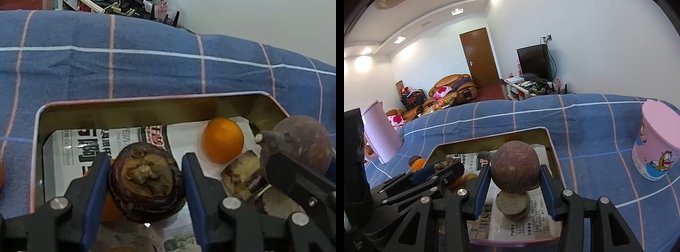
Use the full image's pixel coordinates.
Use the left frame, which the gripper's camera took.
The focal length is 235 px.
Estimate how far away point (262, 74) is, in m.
0.237
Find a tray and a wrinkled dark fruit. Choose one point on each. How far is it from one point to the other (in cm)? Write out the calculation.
Tray: pixel (152, 106), depth ≈ 17.7 cm
Wrinkled dark fruit: pixel (147, 182), depth ≈ 10.1 cm
Offset in the image plane ≈ 3.2 cm
Depth offset = 17.7 − 10.1 = 7.6 cm
Straight-line distance = √(offset in the image plane² + depth offset²) = √(3.2² + 7.6²) = 8.2 cm
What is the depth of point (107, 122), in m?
0.174
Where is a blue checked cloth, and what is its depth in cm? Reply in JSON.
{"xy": [114, 68], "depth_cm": 21.4}
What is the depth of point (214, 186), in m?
0.089
